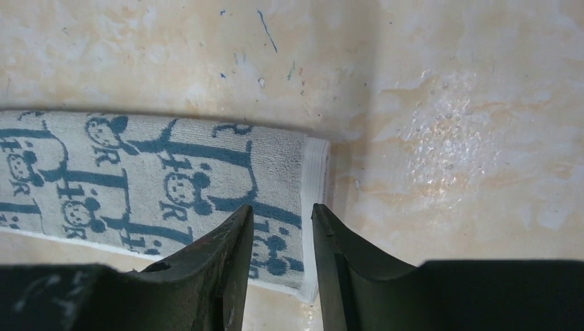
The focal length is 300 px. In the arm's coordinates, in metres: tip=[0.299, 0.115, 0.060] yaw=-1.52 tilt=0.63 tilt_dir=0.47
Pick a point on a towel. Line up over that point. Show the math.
Towel: pixel (120, 182)
Going straight down, the gripper lands at: (299, 187)
Gap right in the picture: about -0.146 m
Gap up in the picture: about -0.017 m
Picture right, in the arm's axes = (cos(yaw), sin(yaw)) = (cos(-1.52), sin(-1.52)) = (0.051, -0.999)
Picture up, in the arm's axes = (-sin(yaw), cos(yaw)) = (0.999, 0.051)
Move = gap right * picture right + gap up * picture up = -0.146 * (0.051, -0.999) + (-0.017) * (0.999, 0.051) = (-0.024, 0.145) m
Goal = tip + move = (0.299, 0.115) + (-0.024, 0.145) = (0.275, 0.260) m
Distance to move = sqrt((-0.024)^2 + 0.145^2) = 0.147 m
Already lined up (within 0.02 m)? 0.147 >= 0.02, so no
